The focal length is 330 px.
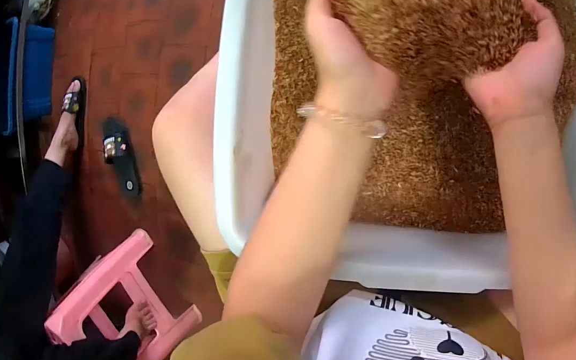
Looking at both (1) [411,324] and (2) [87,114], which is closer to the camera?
(1) [411,324]

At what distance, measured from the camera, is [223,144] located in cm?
30.3

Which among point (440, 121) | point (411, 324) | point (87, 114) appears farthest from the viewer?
point (87, 114)

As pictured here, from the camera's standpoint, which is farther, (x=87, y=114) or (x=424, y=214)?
(x=87, y=114)

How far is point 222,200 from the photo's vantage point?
1.034ft

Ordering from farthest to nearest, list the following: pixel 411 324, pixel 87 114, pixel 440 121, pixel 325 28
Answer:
1. pixel 87 114
2. pixel 440 121
3. pixel 411 324
4. pixel 325 28

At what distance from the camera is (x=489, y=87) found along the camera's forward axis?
0.701 ft

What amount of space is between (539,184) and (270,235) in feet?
0.699

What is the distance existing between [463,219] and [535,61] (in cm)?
20.6

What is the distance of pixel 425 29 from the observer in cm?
22.2

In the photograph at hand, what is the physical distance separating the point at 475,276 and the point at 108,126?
99.7 cm

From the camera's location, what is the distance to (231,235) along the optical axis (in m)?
0.321

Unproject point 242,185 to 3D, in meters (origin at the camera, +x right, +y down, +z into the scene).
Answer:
(-0.045, 0.005, 0.329)

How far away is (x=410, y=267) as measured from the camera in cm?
29.5

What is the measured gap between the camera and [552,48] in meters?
0.178

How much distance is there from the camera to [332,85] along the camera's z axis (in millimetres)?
231

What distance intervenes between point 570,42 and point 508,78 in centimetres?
16.2

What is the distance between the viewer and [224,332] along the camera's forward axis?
0.764 ft

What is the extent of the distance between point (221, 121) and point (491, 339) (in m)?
0.379

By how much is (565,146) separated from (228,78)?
1.249 ft

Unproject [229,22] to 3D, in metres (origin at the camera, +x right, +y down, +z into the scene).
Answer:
(-0.059, -0.140, 0.276)

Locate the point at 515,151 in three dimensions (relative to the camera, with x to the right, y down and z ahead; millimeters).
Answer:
(169, -23, 207)
